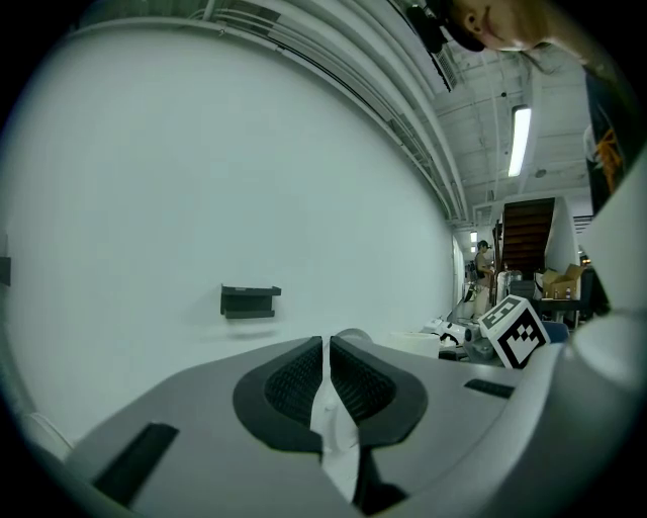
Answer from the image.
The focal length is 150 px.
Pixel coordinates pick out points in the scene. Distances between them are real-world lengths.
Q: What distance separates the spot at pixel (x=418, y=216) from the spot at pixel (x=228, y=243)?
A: Approximately 1.787 m.
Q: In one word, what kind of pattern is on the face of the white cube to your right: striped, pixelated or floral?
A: Pixelated
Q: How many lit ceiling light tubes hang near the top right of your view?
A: There is one.
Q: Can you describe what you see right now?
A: My gripper is pointed toward a plain white wall with a small dark fixture on it, and a cluttered indoor space with a staircase opens up to the right, with part of a person's face at the top.
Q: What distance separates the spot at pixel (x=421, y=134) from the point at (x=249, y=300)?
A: Approximately 1.860 m.
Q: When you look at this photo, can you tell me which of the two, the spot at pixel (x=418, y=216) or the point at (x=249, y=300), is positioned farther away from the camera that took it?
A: The spot at pixel (x=418, y=216).
